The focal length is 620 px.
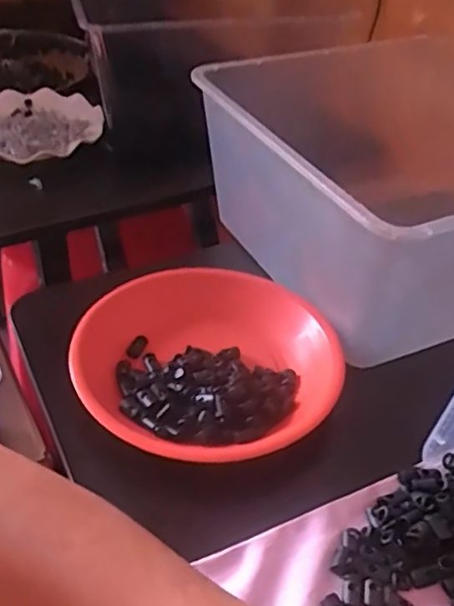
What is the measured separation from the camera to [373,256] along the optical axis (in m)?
0.406

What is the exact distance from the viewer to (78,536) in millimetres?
276

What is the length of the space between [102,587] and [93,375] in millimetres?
200

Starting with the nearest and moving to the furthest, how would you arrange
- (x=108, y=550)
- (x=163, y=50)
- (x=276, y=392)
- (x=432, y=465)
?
(x=108, y=550), (x=432, y=465), (x=276, y=392), (x=163, y=50)

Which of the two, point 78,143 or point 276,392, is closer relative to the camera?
point 276,392

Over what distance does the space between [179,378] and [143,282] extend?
109 mm

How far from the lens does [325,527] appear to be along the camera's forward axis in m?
0.374

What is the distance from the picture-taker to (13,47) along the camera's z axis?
0.998m

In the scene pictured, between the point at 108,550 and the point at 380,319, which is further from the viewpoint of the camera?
the point at 380,319

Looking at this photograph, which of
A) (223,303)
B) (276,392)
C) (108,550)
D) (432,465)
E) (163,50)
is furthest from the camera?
(163,50)

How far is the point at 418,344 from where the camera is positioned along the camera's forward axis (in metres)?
0.491

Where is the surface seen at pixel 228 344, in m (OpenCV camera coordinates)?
(0.001, 0.034, 0.497)

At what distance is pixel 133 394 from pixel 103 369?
3.4 centimetres

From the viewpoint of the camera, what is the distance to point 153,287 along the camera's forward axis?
1.702 ft

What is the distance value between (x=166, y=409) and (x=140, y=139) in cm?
41.6

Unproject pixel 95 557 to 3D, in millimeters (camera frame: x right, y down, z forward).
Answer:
(-59, 113, 269)

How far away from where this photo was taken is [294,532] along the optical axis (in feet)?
1.208

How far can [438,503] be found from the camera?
369 mm

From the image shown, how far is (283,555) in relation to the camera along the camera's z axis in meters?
0.357

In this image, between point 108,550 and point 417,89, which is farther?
point 417,89

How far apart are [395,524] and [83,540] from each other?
18.9cm

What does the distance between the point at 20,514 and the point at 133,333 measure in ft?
0.743

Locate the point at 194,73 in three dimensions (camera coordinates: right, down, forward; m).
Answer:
(-0.030, -0.203, 0.566)
